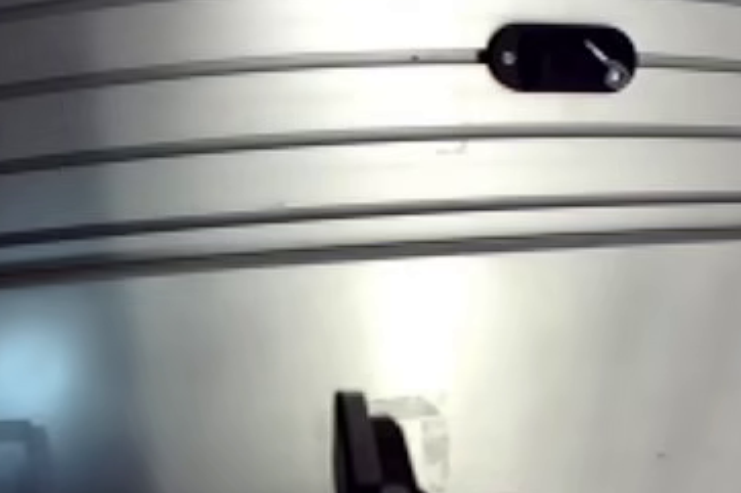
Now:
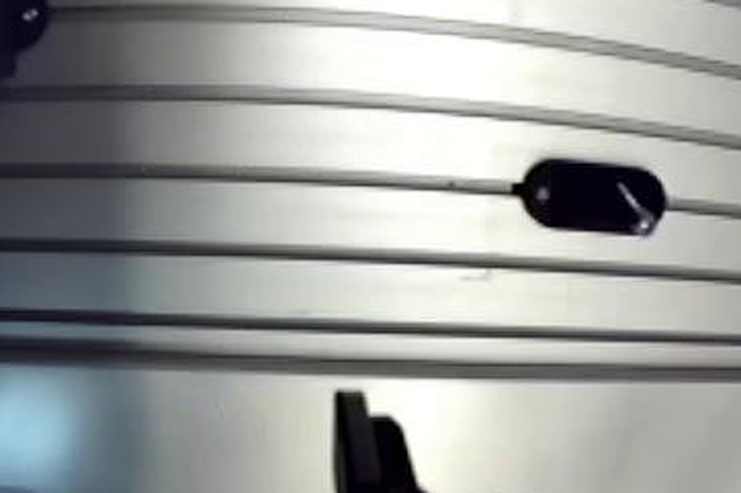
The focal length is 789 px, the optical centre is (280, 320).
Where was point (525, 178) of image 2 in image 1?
[488, 45]
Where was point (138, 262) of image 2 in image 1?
[110, 170]
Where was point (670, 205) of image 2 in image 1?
[642, 62]
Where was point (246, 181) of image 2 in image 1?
[209, 75]
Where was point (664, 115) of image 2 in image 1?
out of view
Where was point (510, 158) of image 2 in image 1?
[472, 26]
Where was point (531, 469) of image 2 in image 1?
[532, 347]
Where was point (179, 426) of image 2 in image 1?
[168, 334]
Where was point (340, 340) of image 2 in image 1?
[322, 228]
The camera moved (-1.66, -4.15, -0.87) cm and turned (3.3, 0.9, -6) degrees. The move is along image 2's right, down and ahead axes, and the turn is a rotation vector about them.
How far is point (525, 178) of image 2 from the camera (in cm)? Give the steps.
Same point in image 1: (488, 45)
Lens distortion: too large to triangulate
Depth ~ 48.4 cm
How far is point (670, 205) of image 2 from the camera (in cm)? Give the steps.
Same point in image 1: (642, 62)
Lens distortion: too large to triangulate
Depth ~ 49.9 cm
